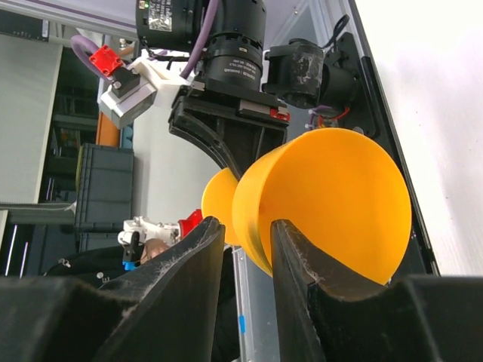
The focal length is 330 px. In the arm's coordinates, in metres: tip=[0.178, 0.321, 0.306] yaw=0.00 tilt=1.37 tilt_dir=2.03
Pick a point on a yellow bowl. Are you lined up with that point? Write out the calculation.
Yellow bowl: at (324, 182)
Going straight down, the gripper lands at: (348, 223)
Offset right in the picture ≈ -0.001 m
Offset up in the picture ≈ 0.021 m
Picture right, in the arm's axes = (cos(yaw), sin(yaw)) = (cos(0.00), sin(0.00)) = (1.000, 0.000)
Picture up, in the arm's axes = (-sin(yaw), cos(yaw)) = (0.000, 1.000)
Move = offset right × picture right + offset up × picture up = -0.001 × (1.000, 0.000) + 0.021 × (0.000, 1.000) = (-0.001, 0.021) m
Target = tip + move = (0.178, 0.321) + (-0.001, 0.021) = (0.177, 0.342) m
Length of the move = √((-0.001)² + 0.021²) = 0.021 m
Lined up (within 0.02 m)? 0.021 ≥ 0.02, so no
